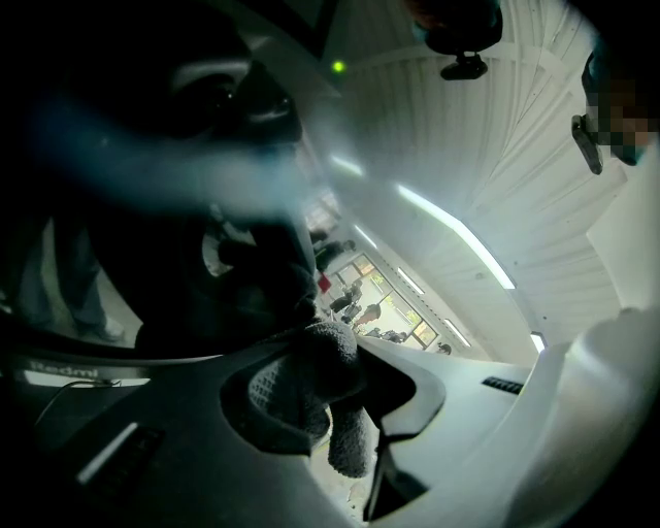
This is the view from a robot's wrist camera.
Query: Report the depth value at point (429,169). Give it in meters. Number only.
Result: 1.73
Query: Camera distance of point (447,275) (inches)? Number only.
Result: 120
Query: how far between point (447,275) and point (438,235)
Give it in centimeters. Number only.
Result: 118
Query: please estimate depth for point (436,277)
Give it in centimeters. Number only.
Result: 341
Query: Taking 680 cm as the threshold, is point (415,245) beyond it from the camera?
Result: no
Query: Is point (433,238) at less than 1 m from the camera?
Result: no
